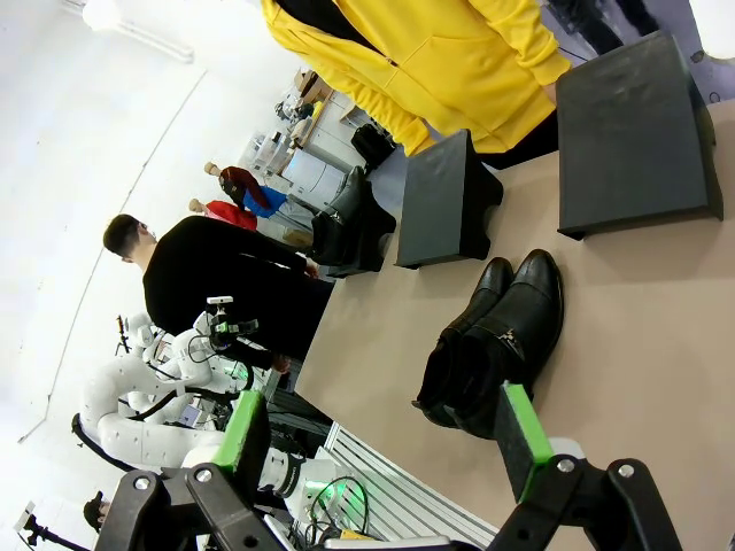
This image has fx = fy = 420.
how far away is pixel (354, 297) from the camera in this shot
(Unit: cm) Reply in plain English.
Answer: 115.2 cm from the camera.
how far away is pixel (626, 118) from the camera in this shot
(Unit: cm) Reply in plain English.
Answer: 41.1 cm from the camera.
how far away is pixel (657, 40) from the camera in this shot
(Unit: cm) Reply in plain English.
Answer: 36.1 cm from the camera.
